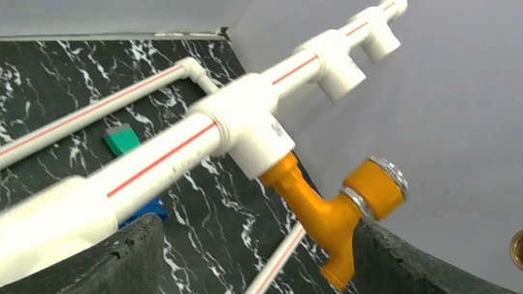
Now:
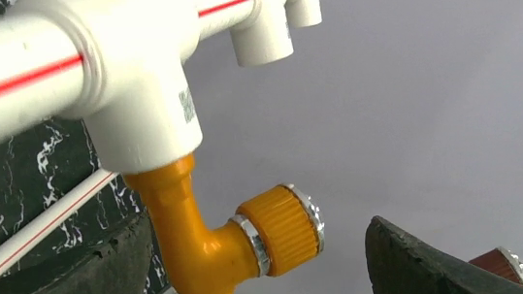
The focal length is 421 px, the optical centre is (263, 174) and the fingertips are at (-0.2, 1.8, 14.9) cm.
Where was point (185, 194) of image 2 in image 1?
[296, 179]
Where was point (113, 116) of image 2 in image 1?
[241, 147]
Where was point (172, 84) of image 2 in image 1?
[264, 122]
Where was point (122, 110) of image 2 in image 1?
[244, 142]
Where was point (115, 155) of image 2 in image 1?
[249, 166]
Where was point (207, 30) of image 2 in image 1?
[284, 91]
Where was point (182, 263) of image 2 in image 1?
[315, 229]
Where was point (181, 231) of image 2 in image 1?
[303, 203]
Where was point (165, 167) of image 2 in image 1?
[276, 165]
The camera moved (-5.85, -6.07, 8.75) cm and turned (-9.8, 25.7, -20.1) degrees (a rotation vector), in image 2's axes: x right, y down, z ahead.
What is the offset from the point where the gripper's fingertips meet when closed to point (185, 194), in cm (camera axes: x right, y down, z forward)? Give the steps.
Same point in image 1: (296, 179)
Lens distortion: small
Without the rotation = (296, 179) rotated by (9.8, -25.7, 20.1) degrees = (112, 81)
Disparity in y = 81 − 194 = -113 px
Pixels from centre = 81 − 174 = -93 px
Depth = (focal length × move down − pixels from centre × move ahead) ÷ disparity = (421 × (-6.07) − (-93) × 8.75) ÷ (-113) = (-2555.47 − (-813.75)) ÷ (-113) = -1741.72 ÷ (-113) = 15.4 cm
Right of the camera = (x − centre x) × depth ÷ focal length = (185 − 263) × 15.4 ÷ 421 = -2.9 cm
Down from the camera = (y − centre y) × depth ÷ focal length = (194 − 174) × 15.4 ÷ 421 = 0.7 cm
Offset = (right, down, depth) − fingertips = (-2.9, 0.7, 15.4) − (-0.2, 1.8, 14.9) = (-2.7, -1.1, 0.5) cm
Would the fingertips close on that exact spot? maybe
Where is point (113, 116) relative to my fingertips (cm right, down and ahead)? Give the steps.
Same point in image 1: (241, 147)
Lens distortion: small
Without the rotation = (241, 147) rotated by (9.8, -25.7, 20.1) degrees = (60, 21)
Disparity in y = 21 − 116 = -95 px
Pixels from centre = 21 − 174 = -153 px
Depth = (focal length × move down − pixels from centre × move ahead) ÷ disparity = (421 × (-6.07) − (-153) × 8.75) ÷ (-95) = (-2555.47 − (-1338.75)) ÷ (-95) = -1216.72 ÷ (-95) = 12.8 cm
Right of the camera = (x − centre x) × depth ÷ focal length = (113 − 263) × 12.8 ÷ 421 = -4.6 cm
Down from the camera = (y − centre y) × depth ÷ focal length = (116 − 174) × 12.8 ÷ 421 = -1.8 cm
Offset = (right, down, depth) − fingertips = (-4.6, -1.8, 12.8) − (-0.2, 1.8, 14.9) = (-4.4, -3.6, -2.1) cm
Would the fingertips close on that exact spot? no
